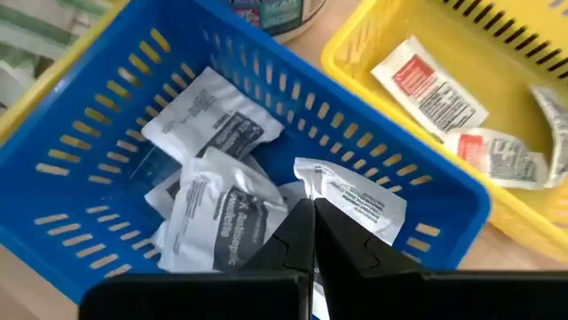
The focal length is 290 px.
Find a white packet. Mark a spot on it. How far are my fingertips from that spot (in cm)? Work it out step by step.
Where the fingertips would meet: pixel (317, 208), depth ≈ 10.9 cm
White packet: pixel (424, 89), depth ≈ 16.0 cm
Ahead = object depth - fingertip depth = 16.0 - 10.9 = 5.1 cm
Right of the fingertips ≈ 6.6 cm
Down from the fingertips ≈ -5.8 cm
Straight-line distance = √(ahead² + right² + down²) = √(5.1² + 6.6² + (-5.8)²) = 10.2 cm
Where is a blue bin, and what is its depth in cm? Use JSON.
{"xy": [82, 165], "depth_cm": 12.8}
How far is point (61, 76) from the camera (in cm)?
10.4
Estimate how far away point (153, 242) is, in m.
0.14
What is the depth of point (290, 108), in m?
0.14
